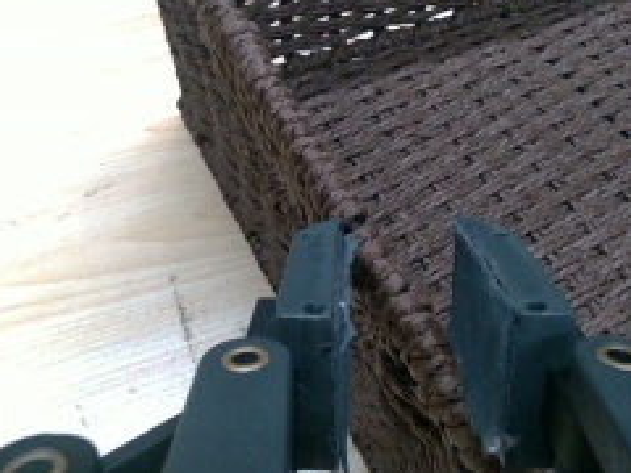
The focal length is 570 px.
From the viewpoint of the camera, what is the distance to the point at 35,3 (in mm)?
321

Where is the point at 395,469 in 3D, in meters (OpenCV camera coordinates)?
(0.023, 0.067, 0.162)

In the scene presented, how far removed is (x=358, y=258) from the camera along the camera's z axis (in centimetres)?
10.8

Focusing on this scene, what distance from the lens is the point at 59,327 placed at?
225mm

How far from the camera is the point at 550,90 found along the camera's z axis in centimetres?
27.2

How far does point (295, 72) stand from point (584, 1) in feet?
0.560

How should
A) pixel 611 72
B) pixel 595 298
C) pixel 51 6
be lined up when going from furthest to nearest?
pixel 51 6
pixel 611 72
pixel 595 298

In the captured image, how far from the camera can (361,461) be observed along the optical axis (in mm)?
198

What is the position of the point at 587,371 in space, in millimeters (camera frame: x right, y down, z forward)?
(33, 16, 67)

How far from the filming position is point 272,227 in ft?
0.640

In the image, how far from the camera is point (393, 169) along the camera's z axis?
0.805ft

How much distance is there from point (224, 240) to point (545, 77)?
0.175 m

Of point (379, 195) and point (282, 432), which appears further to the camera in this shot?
point (379, 195)

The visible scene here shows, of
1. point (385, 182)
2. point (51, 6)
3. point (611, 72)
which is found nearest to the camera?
point (385, 182)

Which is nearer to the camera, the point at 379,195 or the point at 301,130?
the point at 301,130

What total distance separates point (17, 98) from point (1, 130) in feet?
0.067

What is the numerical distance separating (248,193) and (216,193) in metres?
0.054

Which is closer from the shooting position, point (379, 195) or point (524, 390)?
point (524, 390)

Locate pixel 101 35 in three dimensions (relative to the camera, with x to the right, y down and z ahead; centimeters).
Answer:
(-11.4, -10.7, 30.9)

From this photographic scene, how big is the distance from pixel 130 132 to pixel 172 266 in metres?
0.077

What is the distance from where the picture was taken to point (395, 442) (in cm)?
14.7

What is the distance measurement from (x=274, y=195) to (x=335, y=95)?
0.352 feet

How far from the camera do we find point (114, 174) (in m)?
0.262
